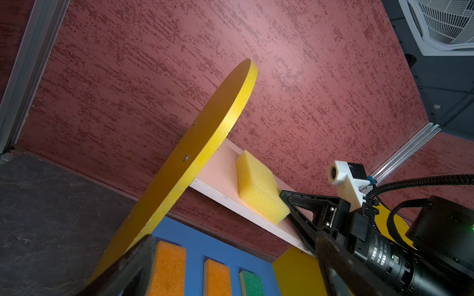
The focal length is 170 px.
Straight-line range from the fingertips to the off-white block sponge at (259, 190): one hundred twenty-four millimetres.
